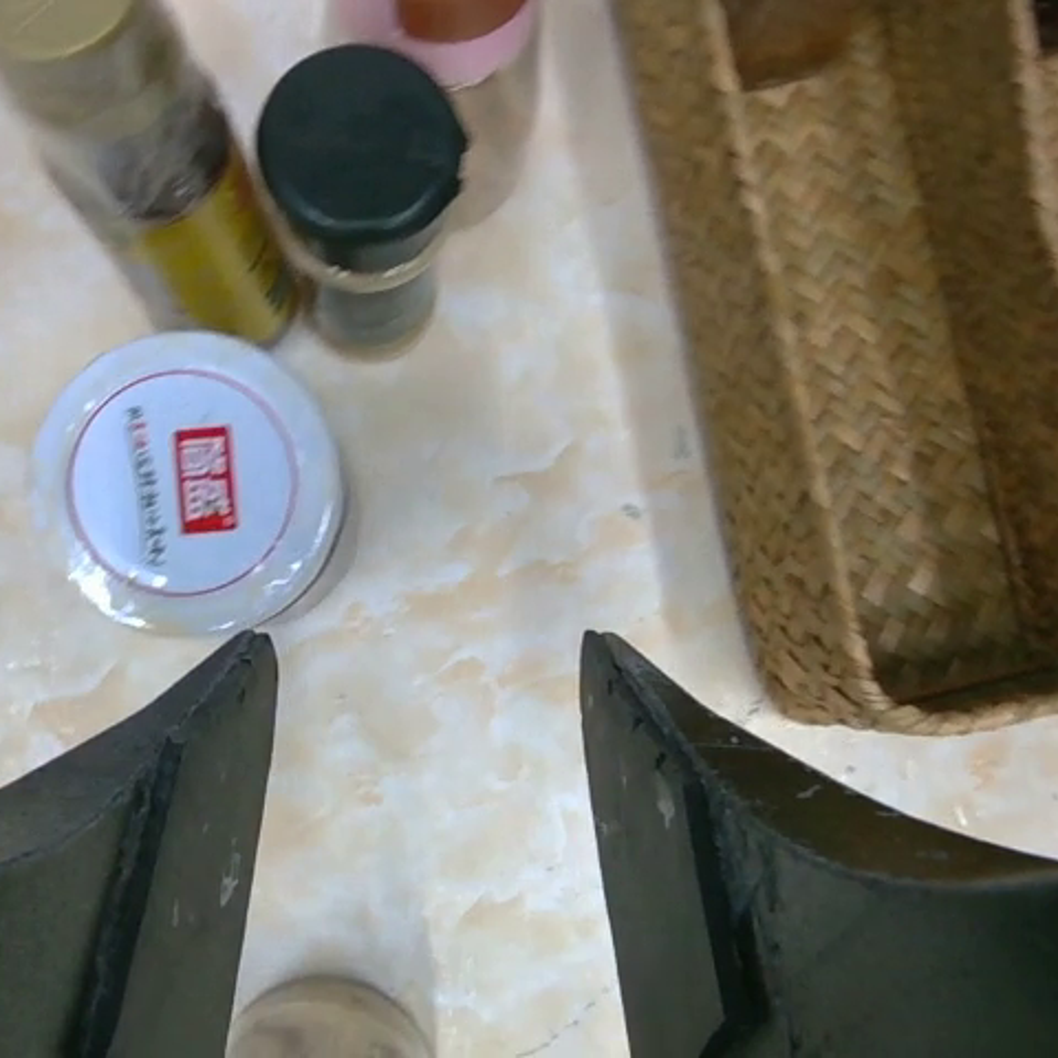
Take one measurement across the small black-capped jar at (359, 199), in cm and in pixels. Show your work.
Real span ≈ 3.6 cm
Endpoints: (282, 225), (458, 168)
Apparent span = √((458 - 282)² + (225 - 168)²) = 185 px
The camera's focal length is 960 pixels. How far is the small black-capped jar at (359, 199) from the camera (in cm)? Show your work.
Distance from the camera = focal length × real span / apparent span = 960 × 3.6 / 185 = 18.7 cm
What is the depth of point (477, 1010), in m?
0.273
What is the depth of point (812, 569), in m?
0.232
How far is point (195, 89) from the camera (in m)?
0.160
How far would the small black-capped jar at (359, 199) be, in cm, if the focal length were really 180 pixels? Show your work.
Distance from the camera = focal length × real span / apparent span = 180 × 3.6 / 185 = 3.5 cm
